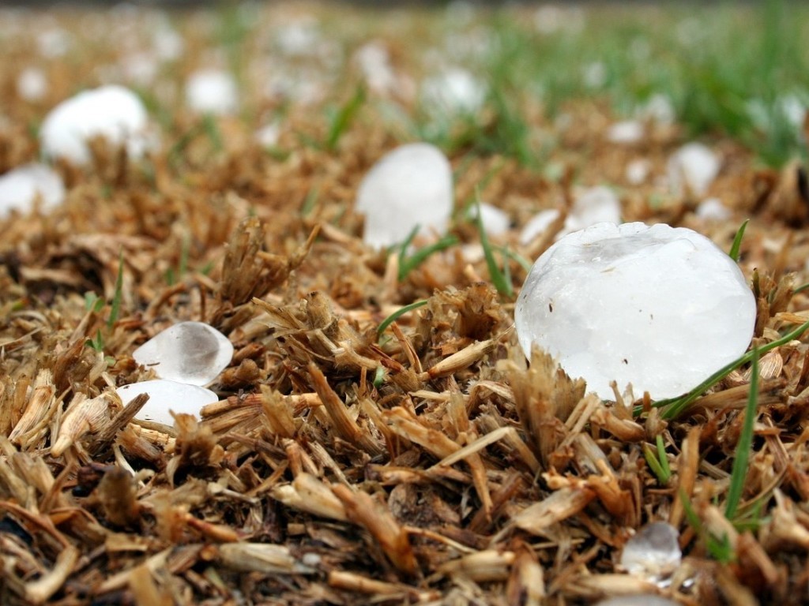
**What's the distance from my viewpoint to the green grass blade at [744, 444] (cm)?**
20.0 cm

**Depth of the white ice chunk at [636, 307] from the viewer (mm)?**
214 mm

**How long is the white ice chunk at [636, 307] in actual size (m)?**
0.041 m

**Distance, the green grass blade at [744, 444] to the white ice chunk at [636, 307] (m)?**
0.030 m

